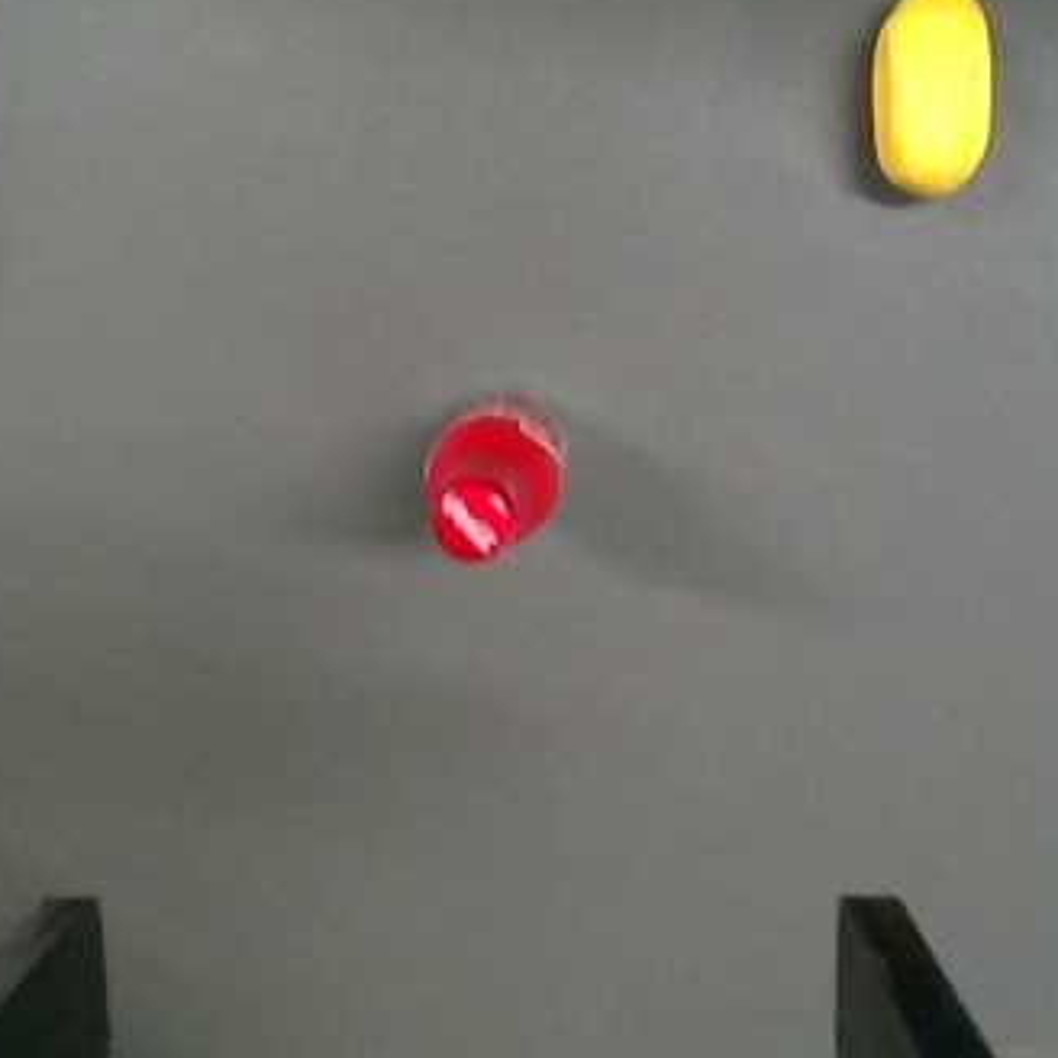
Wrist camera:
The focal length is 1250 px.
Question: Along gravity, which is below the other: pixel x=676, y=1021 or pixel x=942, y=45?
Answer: pixel x=676, y=1021

